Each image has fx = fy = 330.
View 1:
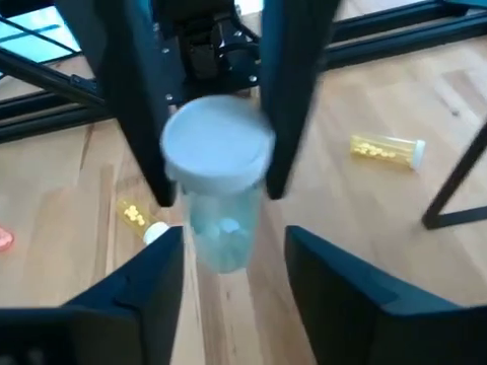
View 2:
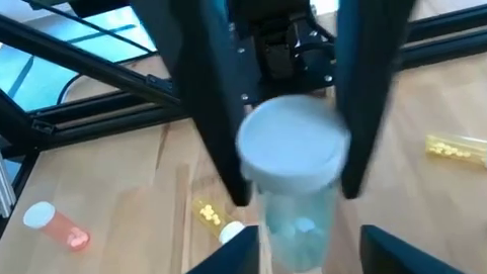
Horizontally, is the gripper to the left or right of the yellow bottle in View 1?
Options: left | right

left

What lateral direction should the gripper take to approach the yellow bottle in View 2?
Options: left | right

right

